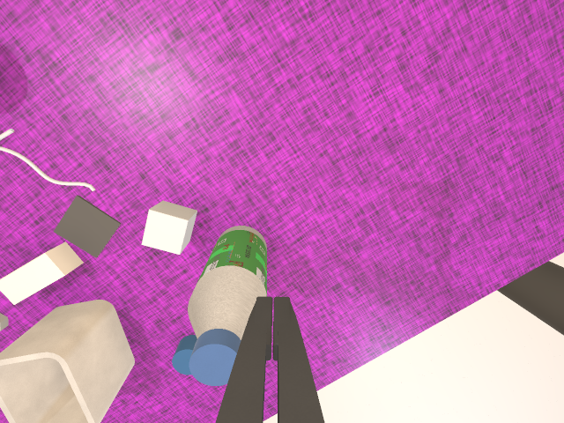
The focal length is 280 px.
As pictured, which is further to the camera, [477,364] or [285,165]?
[477,364]

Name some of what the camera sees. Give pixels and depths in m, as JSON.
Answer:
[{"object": "cube", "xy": [169, 226], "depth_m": 0.273}, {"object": "bin", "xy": [82, 358], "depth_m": 0.274}, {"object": "cylinder", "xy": [184, 354], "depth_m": 0.329}, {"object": "bottle", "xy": [226, 301], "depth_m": 0.187}, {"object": "box", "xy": [40, 273], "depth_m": 0.285}, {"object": "tile", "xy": [86, 226], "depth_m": 0.305}]

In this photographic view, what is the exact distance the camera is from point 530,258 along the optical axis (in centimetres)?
34.7

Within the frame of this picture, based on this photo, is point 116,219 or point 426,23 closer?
point 426,23

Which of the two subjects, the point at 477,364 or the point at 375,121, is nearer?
the point at 375,121

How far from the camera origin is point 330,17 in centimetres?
26.6

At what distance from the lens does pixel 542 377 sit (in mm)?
1313

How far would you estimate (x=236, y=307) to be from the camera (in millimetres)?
187

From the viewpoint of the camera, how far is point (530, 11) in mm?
273

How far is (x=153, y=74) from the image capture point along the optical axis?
271 millimetres

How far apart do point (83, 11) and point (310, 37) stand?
21.1 centimetres

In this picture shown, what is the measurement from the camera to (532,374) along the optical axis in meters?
1.304

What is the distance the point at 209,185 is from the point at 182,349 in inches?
7.77

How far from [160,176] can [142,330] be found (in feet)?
0.645

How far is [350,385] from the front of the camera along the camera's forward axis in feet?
4.157

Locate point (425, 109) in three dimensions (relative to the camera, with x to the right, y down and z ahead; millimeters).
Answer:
(151, -108, 293)

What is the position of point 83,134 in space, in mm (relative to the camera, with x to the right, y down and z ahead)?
(-202, -79, 282)

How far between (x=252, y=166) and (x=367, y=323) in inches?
9.81
